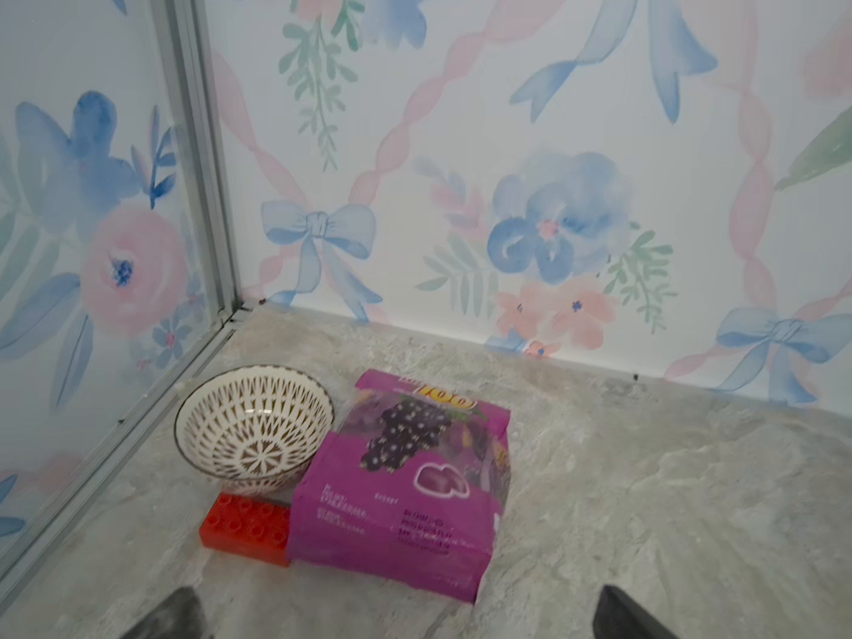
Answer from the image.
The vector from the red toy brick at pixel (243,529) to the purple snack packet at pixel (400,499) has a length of 11.5 centimetres.
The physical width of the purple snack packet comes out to 13.3 centimetres.
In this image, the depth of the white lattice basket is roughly 34.6 centimetres.
